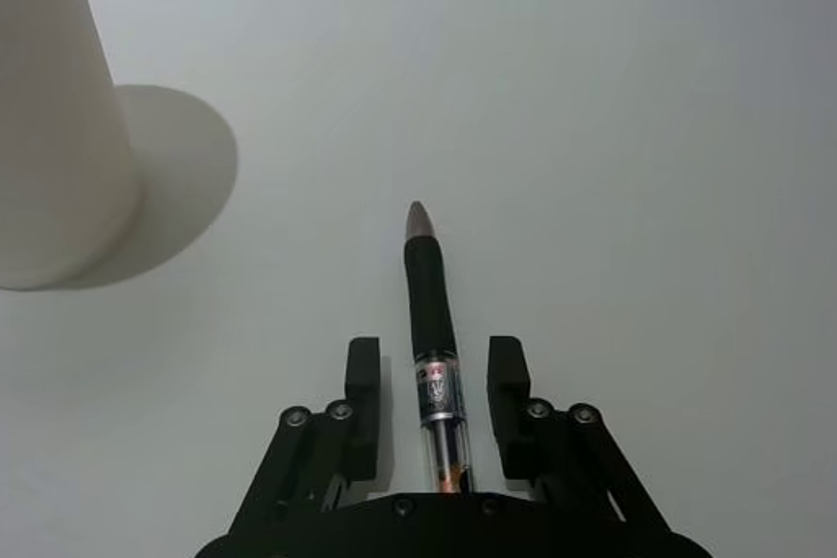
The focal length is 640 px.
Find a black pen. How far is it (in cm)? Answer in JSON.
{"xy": [436, 364], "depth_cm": 17.1}
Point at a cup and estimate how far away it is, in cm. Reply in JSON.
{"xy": [2, 160], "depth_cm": 15.4}
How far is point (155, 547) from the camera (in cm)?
15.6
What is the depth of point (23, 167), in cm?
16.0
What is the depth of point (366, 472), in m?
0.155
